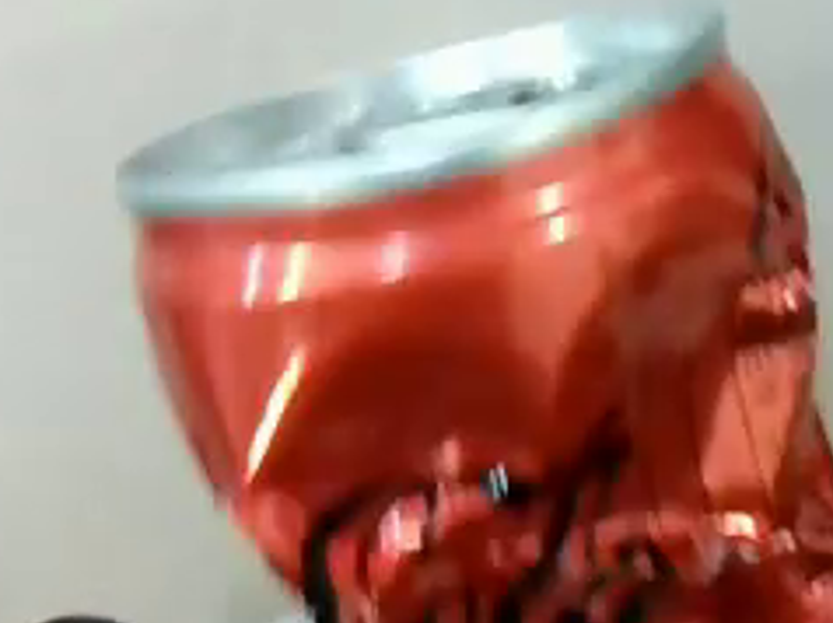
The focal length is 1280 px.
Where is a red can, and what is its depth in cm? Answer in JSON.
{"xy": [484, 288], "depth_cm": 9.9}
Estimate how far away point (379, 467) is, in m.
0.10
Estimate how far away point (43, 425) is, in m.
0.17
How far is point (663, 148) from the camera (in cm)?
10.2
